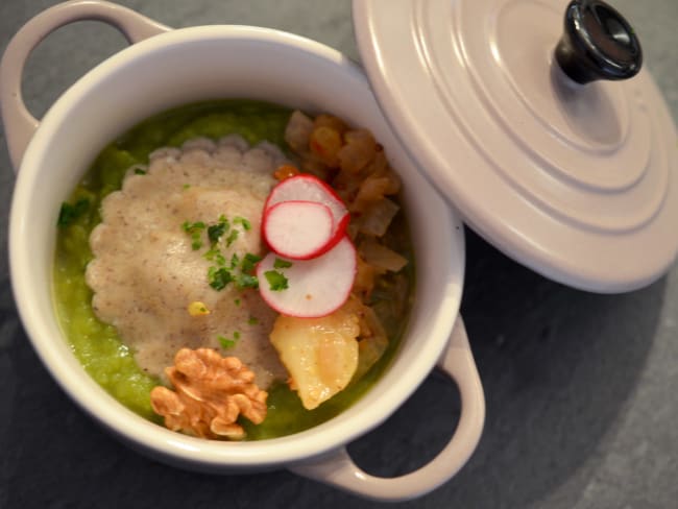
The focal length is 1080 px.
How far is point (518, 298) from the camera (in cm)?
29.9
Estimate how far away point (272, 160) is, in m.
0.279
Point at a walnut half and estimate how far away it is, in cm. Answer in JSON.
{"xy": [209, 395], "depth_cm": 24.9}
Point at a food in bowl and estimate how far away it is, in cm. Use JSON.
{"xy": [211, 255], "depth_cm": 26.1}
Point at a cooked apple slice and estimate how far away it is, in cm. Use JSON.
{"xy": [318, 353], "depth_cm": 25.1}
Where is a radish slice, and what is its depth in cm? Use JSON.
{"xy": [309, 282], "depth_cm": 25.6}
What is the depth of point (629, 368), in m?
0.301
